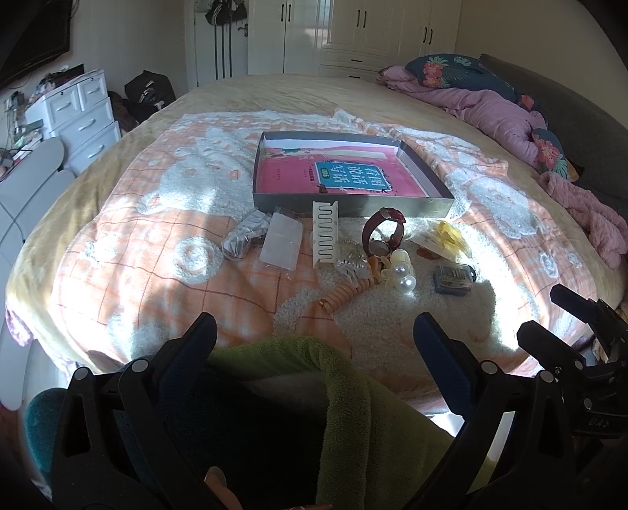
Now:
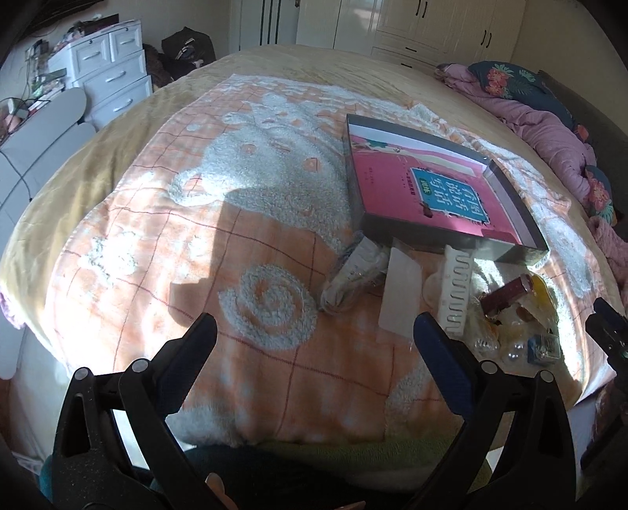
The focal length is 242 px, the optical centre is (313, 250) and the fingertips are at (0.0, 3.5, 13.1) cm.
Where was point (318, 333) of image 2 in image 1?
[222, 270]
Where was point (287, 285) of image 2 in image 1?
[204, 246]
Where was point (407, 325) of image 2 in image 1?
[286, 261]
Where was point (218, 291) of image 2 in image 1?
[163, 255]
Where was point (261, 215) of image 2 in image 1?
[194, 210]
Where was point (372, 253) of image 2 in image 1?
[260, 218]
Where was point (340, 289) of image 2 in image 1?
[232, 240]
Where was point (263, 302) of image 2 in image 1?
[189, 257]
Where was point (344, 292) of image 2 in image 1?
[236, 242]
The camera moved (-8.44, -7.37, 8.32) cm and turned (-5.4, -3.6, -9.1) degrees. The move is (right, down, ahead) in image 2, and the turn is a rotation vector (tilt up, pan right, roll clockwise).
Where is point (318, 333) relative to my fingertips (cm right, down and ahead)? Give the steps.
In image 1: (222, 270)
Lens distortion: small
Corrected for the turn = (222, 270) rotated by (5.4, 3.6, 9.1) degrees = (239, 234)
Disparity in y = 234 − 333 = -99 px
Pixels from centre = 234 − 250 = -16 px
Depth = (focal length × move down − pixels from centre × move ahead) / disparity = (242 × (-7.37) − (-16) × 8.32) / (-99) = (-1783.54 − (-133.12)) / (-99) = -1650.42 / (-99) = 16.7 cm
Right of the camera ≈ 0.4 cm
Down from the camera ≈ 6.0 cm
Offset = (right, down, depth) − fingertips = (0.4, 6.0, 16.7) − (0.0, 3.5, 13.1) = (0.4, 2.5, 3.6) cm
Between the fingers? no
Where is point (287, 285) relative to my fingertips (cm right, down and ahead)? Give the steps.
In image 1: (204, 246)
Lens distortion: small
Corrected for the turn = (204, 246) rotated by (5.4, 3.6, 9.1) degrees = (225, 208)
Disparity in y = 208 − 285 = -77 px
Pixels from centre = 208 − 250 = -42 px
Depth = (focal length × move down − pixels from centre × move ahead) / disparity = (242 × (-7.37) − (-42) × 8.32) / (-77) = (-1783.54 − (-349.44)) / (-77) = -1434.1 / (-77) = 18.6 cm
Right of the camera = (x − centre x) × depth / focal length = (287 − 313) × 18.6 / 242 = -2.0 cm
Down from the camera = (y − centre y) × depth / focal length = (285 − 250) × 18.6 / 242 = 2.7 cm
Offset = (right, down, depth) − fingertips = (-2.0, 2.7, 18.6) − (0.0, 3.5, 13.1) = (-2.0, -0.8, 5.5) cm
Between the fingers? no
